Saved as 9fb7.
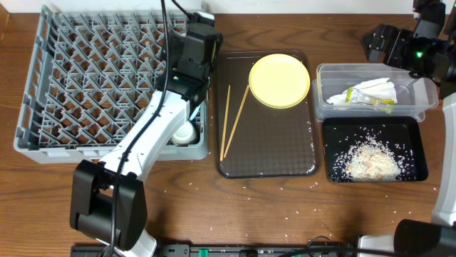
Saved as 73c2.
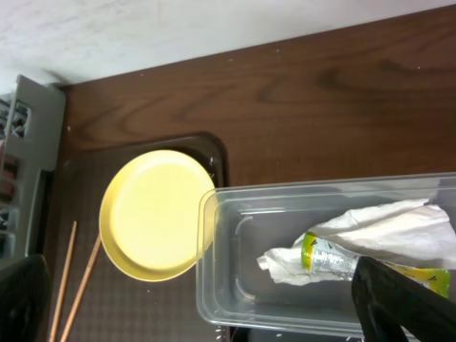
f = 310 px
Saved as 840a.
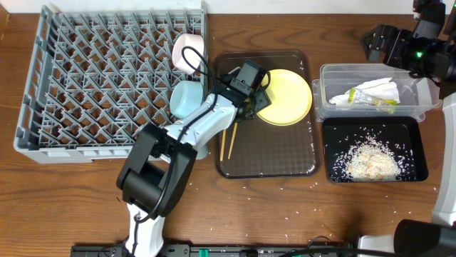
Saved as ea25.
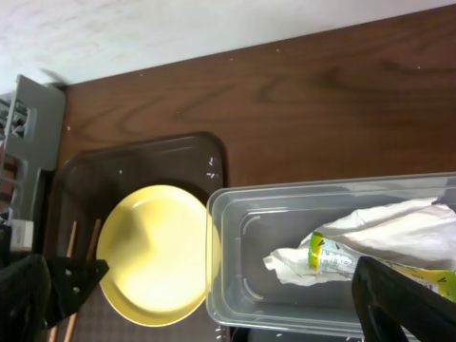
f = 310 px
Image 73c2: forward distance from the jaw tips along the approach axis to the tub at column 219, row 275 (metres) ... 0.177
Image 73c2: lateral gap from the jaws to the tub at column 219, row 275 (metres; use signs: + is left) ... -0.022
